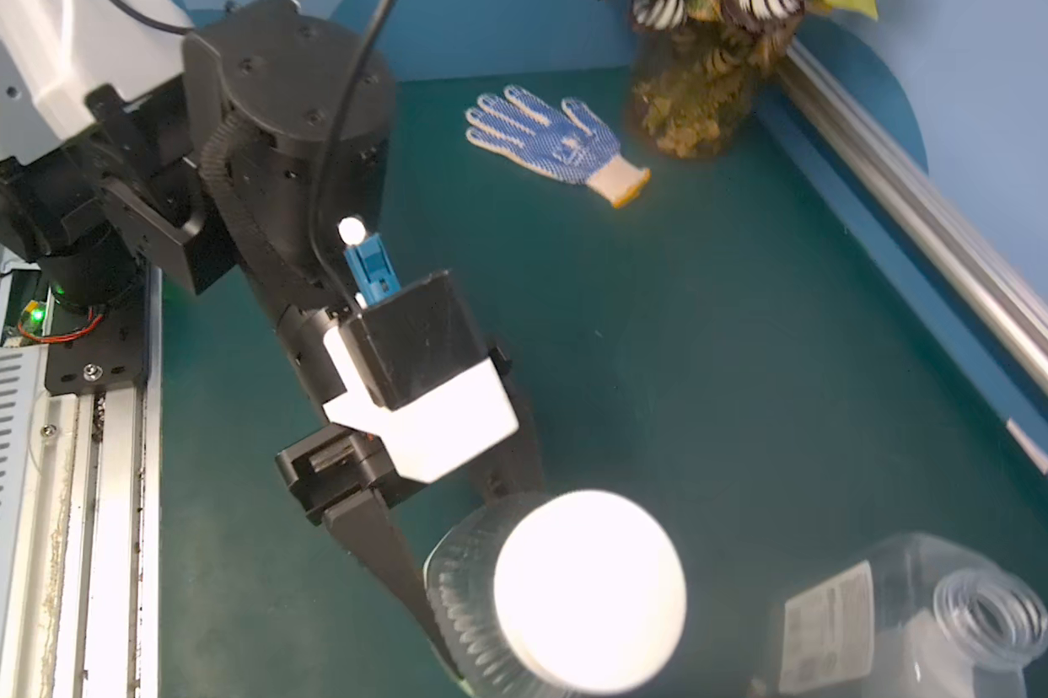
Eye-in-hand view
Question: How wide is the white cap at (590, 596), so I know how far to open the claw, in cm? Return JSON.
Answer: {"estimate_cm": 3.9}

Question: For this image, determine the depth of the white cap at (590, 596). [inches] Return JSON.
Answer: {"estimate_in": 4.5}

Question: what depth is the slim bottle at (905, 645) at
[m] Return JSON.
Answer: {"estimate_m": 0.275}

